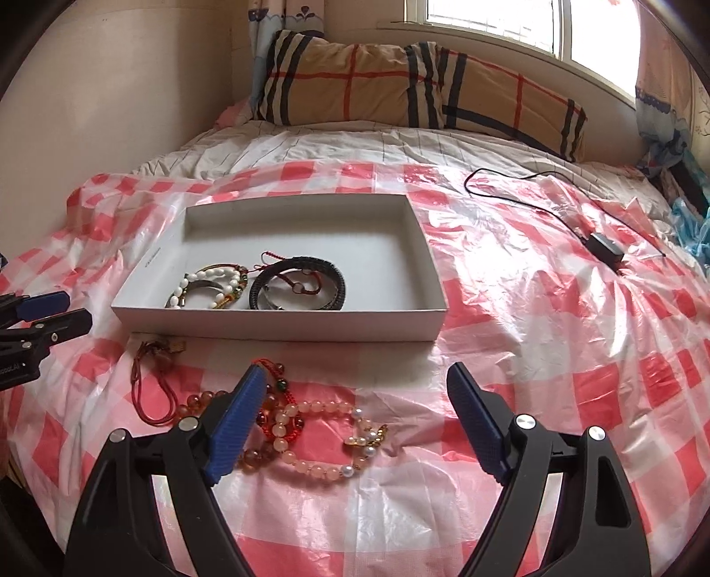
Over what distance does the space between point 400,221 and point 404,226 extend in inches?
0.53

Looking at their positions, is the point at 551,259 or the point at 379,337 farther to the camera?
the point at 551,259

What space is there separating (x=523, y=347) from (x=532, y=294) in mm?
60

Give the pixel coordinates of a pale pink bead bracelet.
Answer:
[311,444]

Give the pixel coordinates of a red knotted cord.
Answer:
(291, 403)

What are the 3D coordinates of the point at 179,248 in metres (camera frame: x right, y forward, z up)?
(-0.223, 0.288, 0.062)

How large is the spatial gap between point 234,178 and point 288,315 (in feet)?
1.399

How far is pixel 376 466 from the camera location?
134 millimetres

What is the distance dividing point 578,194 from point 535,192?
13.4cm

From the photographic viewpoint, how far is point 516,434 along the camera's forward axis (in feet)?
0.211

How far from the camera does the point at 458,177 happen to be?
452mm

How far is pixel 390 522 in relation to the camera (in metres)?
0.103

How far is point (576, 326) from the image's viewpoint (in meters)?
0.180

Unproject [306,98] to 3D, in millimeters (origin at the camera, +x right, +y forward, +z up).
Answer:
(-162, 706, 647)

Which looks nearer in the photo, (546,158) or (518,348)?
(518,348)

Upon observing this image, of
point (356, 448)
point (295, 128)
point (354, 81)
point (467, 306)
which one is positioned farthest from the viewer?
point (295, 128)

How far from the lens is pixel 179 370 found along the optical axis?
0.174m

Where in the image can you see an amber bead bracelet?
(200, 400)

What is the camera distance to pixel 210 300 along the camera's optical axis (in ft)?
0.742

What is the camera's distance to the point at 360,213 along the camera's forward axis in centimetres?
31.4
